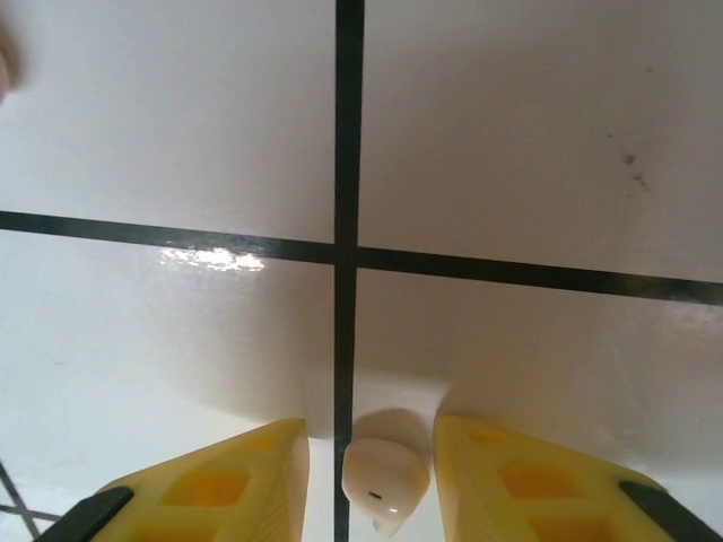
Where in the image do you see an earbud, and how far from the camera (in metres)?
(385, 477), 0.089 metres

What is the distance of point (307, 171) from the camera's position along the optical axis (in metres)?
0.069

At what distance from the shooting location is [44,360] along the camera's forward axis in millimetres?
101

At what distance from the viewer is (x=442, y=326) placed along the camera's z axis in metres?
0.079

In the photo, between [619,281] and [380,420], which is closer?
[619,281]

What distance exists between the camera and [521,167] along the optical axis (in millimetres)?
64

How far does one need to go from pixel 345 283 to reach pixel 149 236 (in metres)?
0.036

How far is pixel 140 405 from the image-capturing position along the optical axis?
103mm

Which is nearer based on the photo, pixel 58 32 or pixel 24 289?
pixel 58 32

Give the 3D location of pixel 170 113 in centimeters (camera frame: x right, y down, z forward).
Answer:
(-2.9, -2.5, 6.8)

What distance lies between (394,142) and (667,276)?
1.82 inches

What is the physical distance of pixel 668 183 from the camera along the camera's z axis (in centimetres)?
6.1

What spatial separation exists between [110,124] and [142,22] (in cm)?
1.7

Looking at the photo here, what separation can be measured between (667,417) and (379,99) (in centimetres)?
7.5

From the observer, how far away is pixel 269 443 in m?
0.079

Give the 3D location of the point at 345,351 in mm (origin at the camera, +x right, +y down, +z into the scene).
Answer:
(-3, 14, 85)

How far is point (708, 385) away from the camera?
0.076 metres
